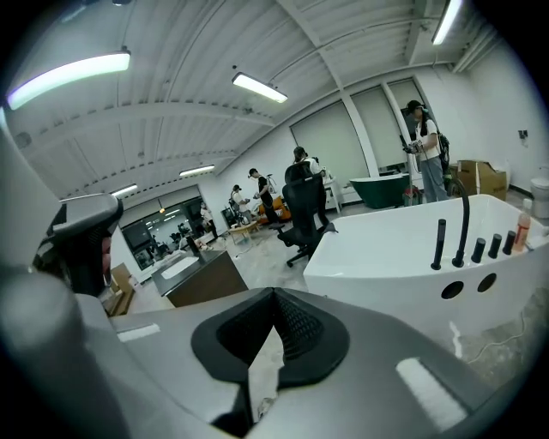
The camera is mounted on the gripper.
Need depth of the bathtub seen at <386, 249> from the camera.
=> 698 mm
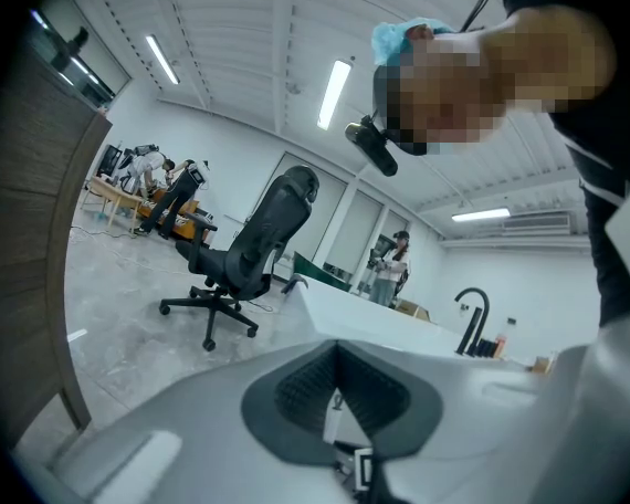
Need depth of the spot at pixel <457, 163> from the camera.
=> 1793 mm
